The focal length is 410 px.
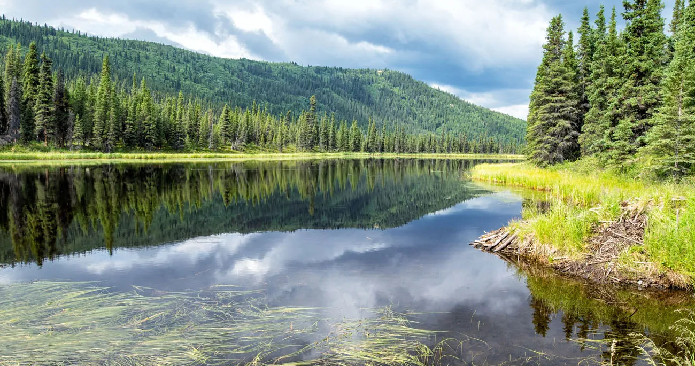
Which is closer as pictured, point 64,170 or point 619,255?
point 619,255

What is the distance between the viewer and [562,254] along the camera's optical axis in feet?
40.1

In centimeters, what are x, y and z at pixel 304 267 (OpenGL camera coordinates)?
(-123, -257, -1243)

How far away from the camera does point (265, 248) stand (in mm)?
14786

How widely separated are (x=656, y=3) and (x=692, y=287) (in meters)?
26.8

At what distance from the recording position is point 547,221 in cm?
1328

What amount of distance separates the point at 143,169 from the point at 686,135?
5428 centimetres

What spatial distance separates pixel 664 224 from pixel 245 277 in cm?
1160

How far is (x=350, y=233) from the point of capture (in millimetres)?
18130

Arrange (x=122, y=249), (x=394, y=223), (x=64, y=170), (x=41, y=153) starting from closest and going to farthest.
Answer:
(x=122, y=249), (x=394, y=223), (x=64, y=170), (x=41, y=153)

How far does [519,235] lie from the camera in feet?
46.0

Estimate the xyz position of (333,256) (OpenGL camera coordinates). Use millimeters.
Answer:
(-408, -2500, -13954)

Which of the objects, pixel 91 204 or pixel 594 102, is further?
pixel 594 102

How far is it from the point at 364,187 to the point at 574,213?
25578 mm

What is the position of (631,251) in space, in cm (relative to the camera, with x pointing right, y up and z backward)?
(794, -192, -1096)

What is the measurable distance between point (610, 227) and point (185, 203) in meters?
21.7

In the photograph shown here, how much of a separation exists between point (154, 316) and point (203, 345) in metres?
1.84

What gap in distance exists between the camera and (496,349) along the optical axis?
23.1 ft

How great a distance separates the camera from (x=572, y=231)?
12.3 metres

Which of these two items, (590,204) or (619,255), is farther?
(590,204)

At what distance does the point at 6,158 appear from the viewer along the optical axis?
68012 mm

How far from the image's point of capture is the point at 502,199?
27.6m

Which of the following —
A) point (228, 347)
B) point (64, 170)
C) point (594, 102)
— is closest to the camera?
point (228, 347)
